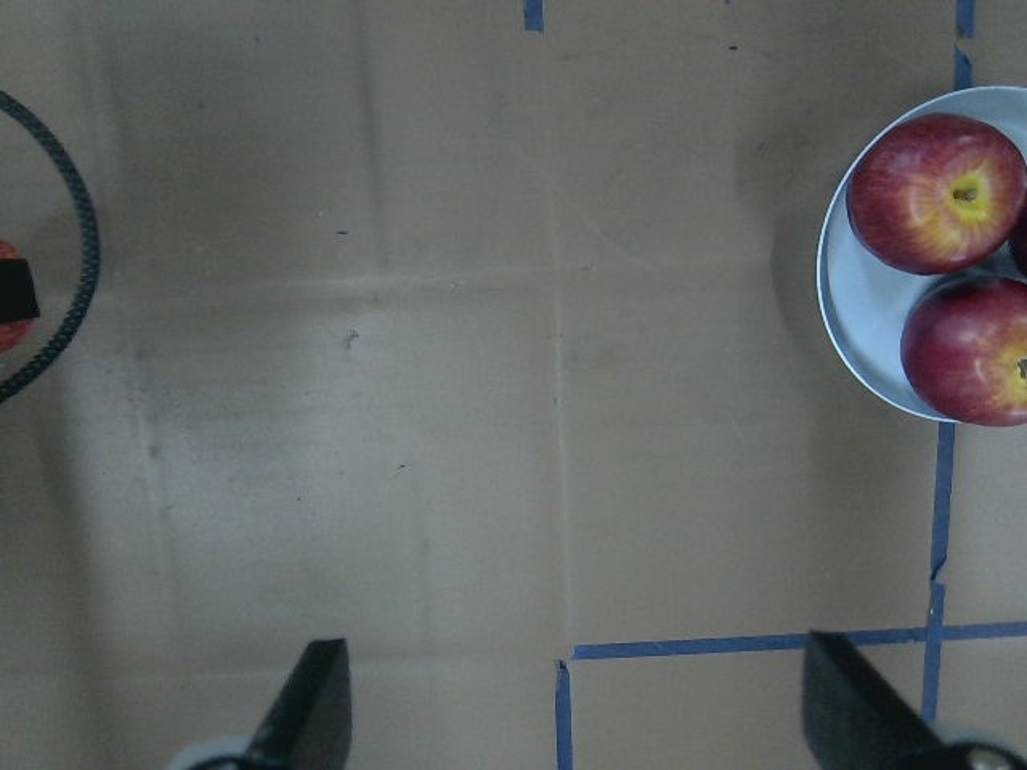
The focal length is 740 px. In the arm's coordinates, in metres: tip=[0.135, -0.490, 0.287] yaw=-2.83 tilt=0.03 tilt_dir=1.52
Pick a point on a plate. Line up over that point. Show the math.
Plate: pixel (868, 297)
Going straight down, the gripper lands at: (544, 422)
Gap right in the image: about 0.188 m
Gap up in the image: about 0.073 m
Image right, in the arm's axes = (cos(yaw), sin(yaw)) = (cos(-2.83), sin(-2.83)) = (-0.952, -0.307)
Image up, in the arm's axes = (-sin(yaw), cos(yaw)) = (0.307, -0.952)
Move = gap right * image right + gap up * image up = 0.188 * (-0.952, -0.307) + 0.073 * (0.307, -0.952) = (-0.157, -0.127) m
Goal = tip + move = (0.135, -0.490) + (-0.157, -0.127) = (-0.022, -0.617) m
Length of the move = sqrt((-0.157)^2 + (-0.127)^2) = 0.202 m
Lined up already (within 0.02 m)? 0.202 >= 0.02, so no
